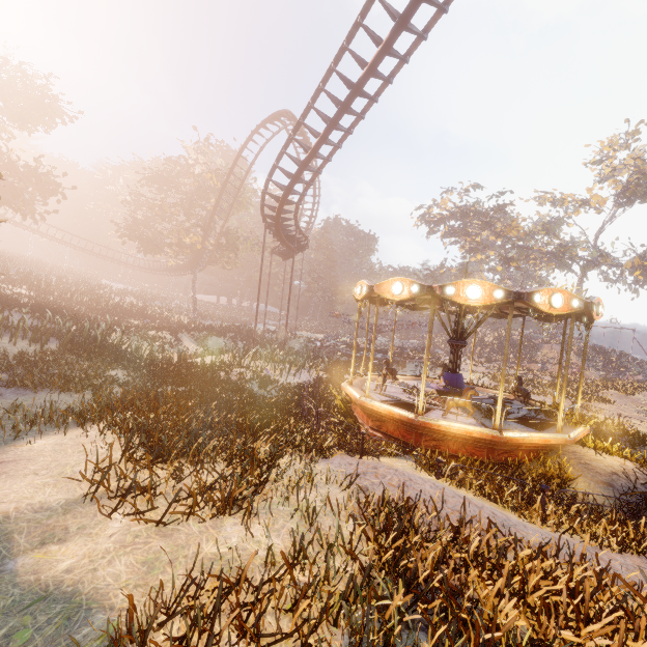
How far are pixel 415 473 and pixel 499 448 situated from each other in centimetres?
293

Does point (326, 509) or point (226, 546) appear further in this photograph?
point (326, 509)

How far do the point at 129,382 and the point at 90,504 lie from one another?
24.6 feet

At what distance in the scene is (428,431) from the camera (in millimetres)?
9035

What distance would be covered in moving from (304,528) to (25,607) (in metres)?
2.60

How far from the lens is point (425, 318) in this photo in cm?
5222

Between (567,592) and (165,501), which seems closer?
(567,592)

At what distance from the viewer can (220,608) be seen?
283cm

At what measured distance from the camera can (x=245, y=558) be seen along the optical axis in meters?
3.45

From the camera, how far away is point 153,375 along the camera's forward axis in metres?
13.0

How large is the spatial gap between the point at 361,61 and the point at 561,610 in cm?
1554

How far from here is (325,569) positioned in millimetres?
3258

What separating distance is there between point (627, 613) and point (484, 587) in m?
1.28

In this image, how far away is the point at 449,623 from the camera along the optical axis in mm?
2769

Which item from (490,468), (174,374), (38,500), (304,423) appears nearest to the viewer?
(38,500)

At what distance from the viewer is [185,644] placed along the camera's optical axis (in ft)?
7.82

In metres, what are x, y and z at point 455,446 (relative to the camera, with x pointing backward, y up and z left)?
(-8.95, -3.33, -3.57)

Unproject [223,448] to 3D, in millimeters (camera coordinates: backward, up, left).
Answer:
(-6123, -2315, 1850)

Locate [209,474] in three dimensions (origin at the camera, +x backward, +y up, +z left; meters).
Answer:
(-5.10, -2.33, 1.75)

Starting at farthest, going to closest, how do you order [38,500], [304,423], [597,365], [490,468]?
1. [597,365]
2. [304,423]
3. [490,468]
4. [38,500]

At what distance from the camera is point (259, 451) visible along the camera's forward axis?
6.05 meters

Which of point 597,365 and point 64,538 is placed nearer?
point 64,538

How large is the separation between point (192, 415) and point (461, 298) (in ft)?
23.1
